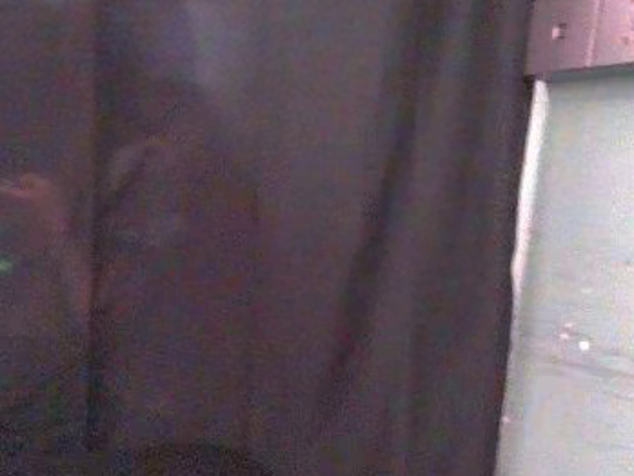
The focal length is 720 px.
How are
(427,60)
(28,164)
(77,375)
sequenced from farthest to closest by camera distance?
(427,60), (77,375), (28,164)

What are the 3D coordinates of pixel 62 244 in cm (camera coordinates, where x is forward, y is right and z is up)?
(71.8, -26.0, -0.6)

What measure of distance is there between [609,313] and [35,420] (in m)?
0.62

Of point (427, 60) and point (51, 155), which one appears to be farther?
point (427, 60)

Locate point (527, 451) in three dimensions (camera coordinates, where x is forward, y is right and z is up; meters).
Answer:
(0.851, 0.251, -0.255)

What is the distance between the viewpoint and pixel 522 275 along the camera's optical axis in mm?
868

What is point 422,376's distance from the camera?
0.86m

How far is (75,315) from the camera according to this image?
73.3 cm

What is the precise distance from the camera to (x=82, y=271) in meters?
0.73

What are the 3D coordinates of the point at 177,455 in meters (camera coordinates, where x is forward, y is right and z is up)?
(0.781, -0.158, -0.245)

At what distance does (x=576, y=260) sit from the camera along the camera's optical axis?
81.8 cm

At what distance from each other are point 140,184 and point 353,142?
0.24 metres

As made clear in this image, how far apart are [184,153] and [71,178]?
12.0cm

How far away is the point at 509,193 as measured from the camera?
0.84 meters

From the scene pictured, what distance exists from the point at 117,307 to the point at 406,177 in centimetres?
35.5

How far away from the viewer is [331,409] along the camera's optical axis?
2.790 ft

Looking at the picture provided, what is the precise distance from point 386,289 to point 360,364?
95mm

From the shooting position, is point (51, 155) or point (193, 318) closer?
point (51, 155)

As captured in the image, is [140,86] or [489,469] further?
[489,469]

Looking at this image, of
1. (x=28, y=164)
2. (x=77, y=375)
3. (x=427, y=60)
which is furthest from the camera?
(x=427, y=60)

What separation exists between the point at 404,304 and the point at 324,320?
9.6cm

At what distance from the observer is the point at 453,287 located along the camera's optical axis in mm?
847

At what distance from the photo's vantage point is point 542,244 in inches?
33.63
